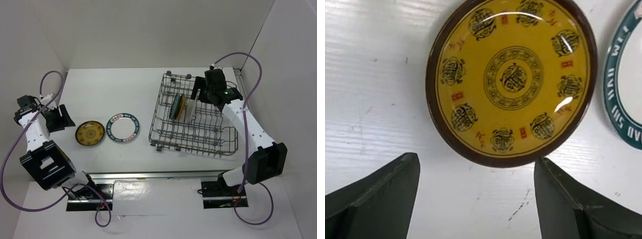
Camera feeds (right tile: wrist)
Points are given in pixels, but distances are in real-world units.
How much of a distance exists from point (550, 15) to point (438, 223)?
0.704 feet

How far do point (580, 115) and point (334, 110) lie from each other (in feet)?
0.68

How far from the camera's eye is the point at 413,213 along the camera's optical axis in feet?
0.97

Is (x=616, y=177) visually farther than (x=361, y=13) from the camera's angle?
Yes

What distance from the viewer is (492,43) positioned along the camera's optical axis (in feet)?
0.83

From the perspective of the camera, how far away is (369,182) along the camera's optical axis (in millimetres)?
105

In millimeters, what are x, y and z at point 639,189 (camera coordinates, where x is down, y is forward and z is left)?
(83, 373, -186)

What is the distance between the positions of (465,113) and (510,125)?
0.04 m

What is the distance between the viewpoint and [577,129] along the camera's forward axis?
0.32 metres

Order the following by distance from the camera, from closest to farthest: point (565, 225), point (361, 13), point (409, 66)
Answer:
point (565, 225) < point (361, 13) < point (409, 66)

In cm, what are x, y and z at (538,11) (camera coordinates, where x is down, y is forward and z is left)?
(-8.5, 25.4, -4.4)

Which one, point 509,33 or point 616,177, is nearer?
point 509,33

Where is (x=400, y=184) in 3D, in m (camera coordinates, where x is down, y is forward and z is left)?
(0.025, 0.122, 0.032)

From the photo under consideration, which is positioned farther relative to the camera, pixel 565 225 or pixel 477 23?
pixel 477 23

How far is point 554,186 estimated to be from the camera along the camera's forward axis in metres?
0.10

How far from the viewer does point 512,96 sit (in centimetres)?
27.3

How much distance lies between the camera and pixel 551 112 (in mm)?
289

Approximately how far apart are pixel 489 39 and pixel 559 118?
0.319ft

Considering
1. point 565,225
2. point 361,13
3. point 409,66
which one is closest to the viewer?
point 565,225

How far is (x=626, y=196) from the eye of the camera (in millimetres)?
371

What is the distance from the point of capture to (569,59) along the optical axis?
278 millimetres

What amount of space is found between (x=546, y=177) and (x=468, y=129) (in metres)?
0.16

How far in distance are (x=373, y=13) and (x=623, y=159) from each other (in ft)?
0.94
